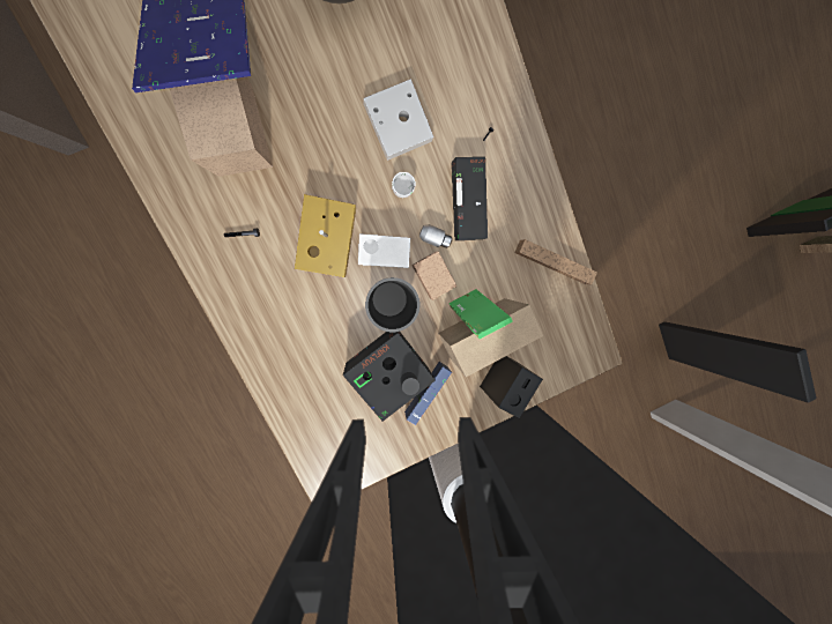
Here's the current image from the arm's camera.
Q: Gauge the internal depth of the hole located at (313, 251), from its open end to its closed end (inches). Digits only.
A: 0.6
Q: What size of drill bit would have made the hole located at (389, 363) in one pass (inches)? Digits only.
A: 0.7
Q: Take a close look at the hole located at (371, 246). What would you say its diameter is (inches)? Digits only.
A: 0.8
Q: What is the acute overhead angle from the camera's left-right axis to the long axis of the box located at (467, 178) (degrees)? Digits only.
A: 87
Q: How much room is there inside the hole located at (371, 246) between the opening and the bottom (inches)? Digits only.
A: 0.4
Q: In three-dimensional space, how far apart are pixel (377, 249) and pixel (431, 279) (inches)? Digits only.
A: 3.3
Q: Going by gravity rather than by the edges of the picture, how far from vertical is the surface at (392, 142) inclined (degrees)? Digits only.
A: 90
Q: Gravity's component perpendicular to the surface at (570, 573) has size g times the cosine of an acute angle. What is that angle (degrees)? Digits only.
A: 90
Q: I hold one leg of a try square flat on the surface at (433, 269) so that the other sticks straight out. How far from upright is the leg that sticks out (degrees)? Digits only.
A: 0
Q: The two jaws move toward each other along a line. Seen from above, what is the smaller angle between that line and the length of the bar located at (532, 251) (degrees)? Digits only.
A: 23
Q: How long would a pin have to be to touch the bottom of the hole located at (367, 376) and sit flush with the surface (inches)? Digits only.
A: 0.4
